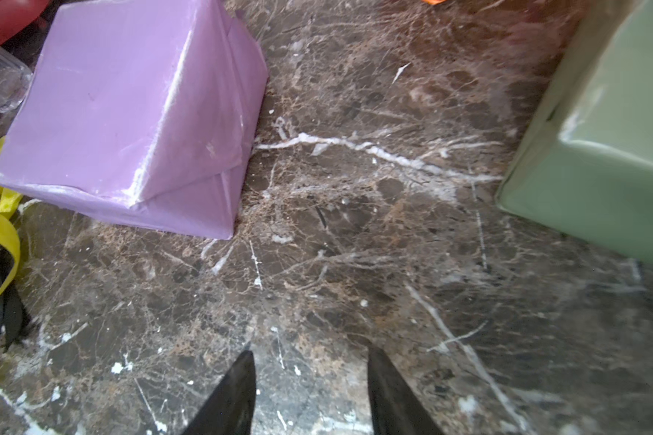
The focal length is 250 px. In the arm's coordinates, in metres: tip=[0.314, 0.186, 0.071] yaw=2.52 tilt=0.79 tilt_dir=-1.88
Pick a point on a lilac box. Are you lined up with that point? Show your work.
Lilac box: at (133, 130)
Going straight down, the gripper lands at: (341, 338)
Error right in the picture ≈ -0.093 m
Error up in the picture ≈ 0.098 m
Picture right, in the arm's axes = (cos(yaw), sin(yaw)) = (cos(2.52), sin(2.52)) = (-0.813, 0.582)
Picture up, in the arm's axes = (-sin(yaw), cos(yaw)) = (-0.582, -0.813)
Move = error right × picture right + error up × picture up = -0.093 × (-0.813, 0.582) + 0.098 × (-0.582, -0.813) = (0.019, -0.134) m
New position = tip + move = (0.314, 0.186) + (0.019, -0.134) = (0.333, 0.052) m
Length of the move = √(0.019² + (-0.134)²) = 0.135 m
Lined up (within 0.02 m)? 0.135 ≥ 0.02, so no
